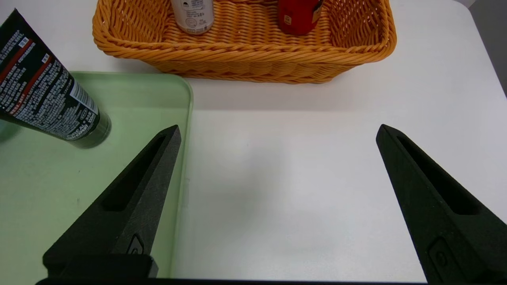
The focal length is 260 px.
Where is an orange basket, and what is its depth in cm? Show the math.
Pixel: (245, 52)
Opposite edges: (94, 41), (397, 41)
Span in pixels = 397 - 94 = 303 px
Real span ≈ 29.0 cm
Distance from the camera = focal length · real span / span in pixels = 260 · 29.0 / 303 = 24.9 cm
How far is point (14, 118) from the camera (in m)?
0.198
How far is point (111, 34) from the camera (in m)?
0.248
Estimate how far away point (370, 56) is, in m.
0.245
